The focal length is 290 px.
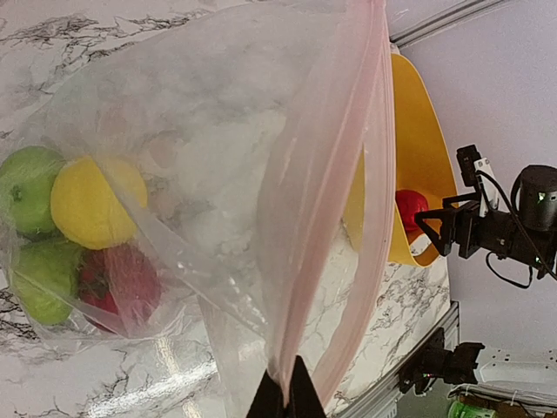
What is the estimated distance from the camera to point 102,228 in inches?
8.16

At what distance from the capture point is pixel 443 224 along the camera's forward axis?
355mm

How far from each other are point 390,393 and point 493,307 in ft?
1.216

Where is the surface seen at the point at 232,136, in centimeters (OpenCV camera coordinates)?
(-6.3, -9.7, 35.2)

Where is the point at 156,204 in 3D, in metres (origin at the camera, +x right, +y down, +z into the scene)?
(-0.135, -0.011, 0.290)

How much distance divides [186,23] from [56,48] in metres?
0.174

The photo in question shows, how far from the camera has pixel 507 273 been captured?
57.4cm

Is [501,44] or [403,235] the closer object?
[403,235]

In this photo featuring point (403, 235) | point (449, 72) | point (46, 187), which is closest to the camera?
point (46, 187)

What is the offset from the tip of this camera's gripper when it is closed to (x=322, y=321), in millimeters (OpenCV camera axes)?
(55, 104, 317)

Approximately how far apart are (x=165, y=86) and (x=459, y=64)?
65.0cm

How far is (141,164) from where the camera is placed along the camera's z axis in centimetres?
28.8

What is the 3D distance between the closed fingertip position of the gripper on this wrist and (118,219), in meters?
0.201

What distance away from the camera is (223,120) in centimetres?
34.8

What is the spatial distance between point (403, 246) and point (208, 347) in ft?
0.889

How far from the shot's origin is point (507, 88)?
0.484 meters

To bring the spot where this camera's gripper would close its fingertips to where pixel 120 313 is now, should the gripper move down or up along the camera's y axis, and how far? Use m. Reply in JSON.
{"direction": "down", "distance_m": 0.045}

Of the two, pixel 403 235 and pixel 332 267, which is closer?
pixel 403 235

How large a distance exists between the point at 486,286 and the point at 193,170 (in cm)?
73.9

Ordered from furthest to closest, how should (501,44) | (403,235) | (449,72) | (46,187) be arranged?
(449,72) → (501,44) → (403,235) → (46,187)

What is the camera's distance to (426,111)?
0.446 metres

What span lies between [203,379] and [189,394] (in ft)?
0.084

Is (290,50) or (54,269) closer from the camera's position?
(54,269)

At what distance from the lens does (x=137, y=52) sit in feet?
0.939

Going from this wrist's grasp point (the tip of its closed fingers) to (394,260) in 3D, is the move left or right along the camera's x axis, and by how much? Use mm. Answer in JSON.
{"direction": "right", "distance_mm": 157}

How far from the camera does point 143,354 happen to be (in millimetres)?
266

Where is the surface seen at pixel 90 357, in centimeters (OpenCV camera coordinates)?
(-19.9, 14.7, 23.3)
